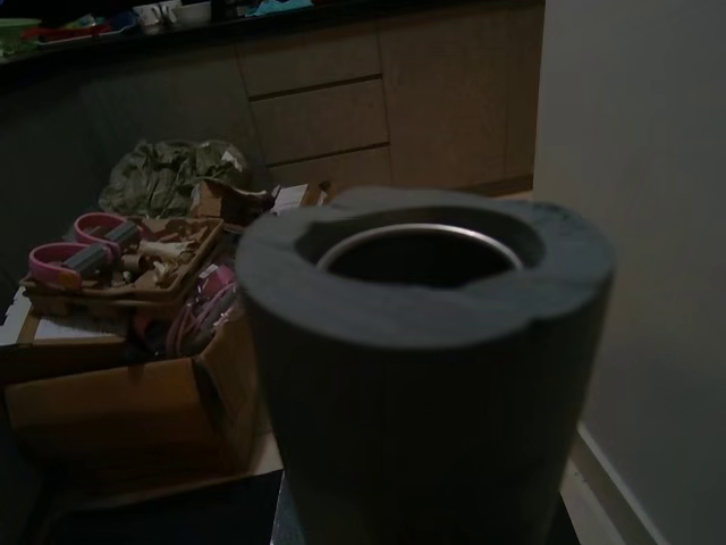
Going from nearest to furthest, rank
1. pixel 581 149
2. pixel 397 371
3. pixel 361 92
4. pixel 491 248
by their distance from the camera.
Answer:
pixel 397 371 → pixel 491 248 → pixel 581 149 → pixel 361 92

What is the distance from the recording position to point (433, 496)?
5.9cm

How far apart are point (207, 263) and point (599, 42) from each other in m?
0.755

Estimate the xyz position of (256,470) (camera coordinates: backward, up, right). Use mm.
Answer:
(-937, -419, -217)

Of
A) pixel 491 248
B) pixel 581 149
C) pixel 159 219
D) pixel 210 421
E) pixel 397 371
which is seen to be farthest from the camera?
pixel 159 219

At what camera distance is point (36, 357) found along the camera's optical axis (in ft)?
2.603

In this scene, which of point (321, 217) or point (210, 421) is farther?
point (210, 421)

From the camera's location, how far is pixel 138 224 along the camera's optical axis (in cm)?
100.5

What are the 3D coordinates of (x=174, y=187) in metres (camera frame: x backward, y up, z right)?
(-1.255, 0.215, -0.518)

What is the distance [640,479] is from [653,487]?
0.027 meters

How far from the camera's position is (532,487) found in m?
0.065

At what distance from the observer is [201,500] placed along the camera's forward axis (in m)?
0.896

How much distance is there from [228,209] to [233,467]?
0.631 m

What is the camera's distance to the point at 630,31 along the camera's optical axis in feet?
1.652

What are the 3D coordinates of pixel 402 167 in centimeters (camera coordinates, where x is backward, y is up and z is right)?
(-158.0, 34.0, 13.5)

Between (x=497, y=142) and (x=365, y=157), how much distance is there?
460mm

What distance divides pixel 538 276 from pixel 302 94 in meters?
1.484

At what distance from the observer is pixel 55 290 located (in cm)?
80.8

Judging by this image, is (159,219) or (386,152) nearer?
(159,219)

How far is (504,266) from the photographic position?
0.247 ft

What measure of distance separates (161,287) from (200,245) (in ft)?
0.474

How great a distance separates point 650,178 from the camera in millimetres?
516

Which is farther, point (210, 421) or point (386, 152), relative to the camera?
point (386, 152)
